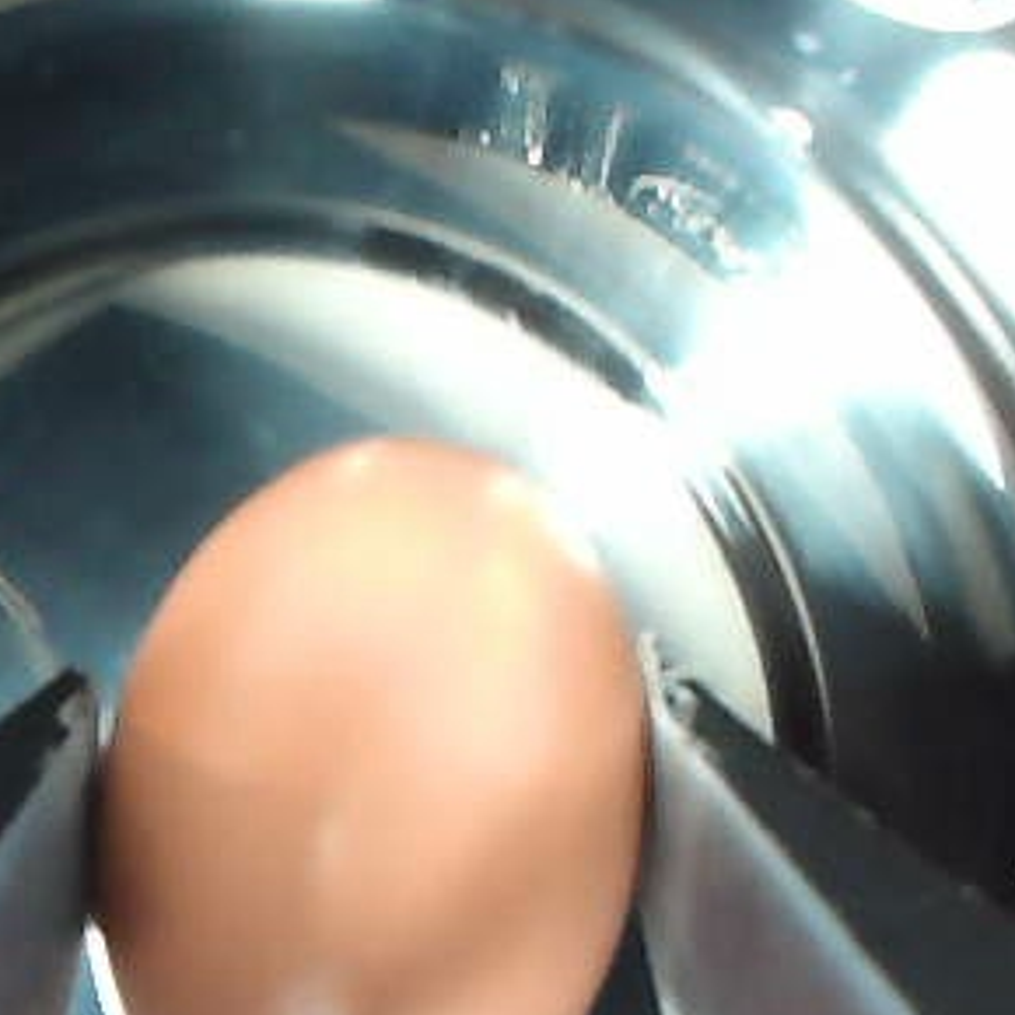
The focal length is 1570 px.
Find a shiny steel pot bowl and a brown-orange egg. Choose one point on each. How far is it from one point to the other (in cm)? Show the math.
Shiny steel pot bowl: pixel (883, 99), depth ~ 13.8 cm
Brown-orange egg: pixel (351, 901), depth ~ 10.4 cm
Difference in the image plane ~ 7.5 cm
Depth difference = 13.8 - 10.4 = 3.4 cm
Straight-line distance = sqrt(difference in the image plane**2 + depth difference**2) = sqrt(7.5**2 + 3.4**2) = 8.2 cm
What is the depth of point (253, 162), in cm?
17.5
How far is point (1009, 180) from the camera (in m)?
0.134
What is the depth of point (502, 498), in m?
0.121
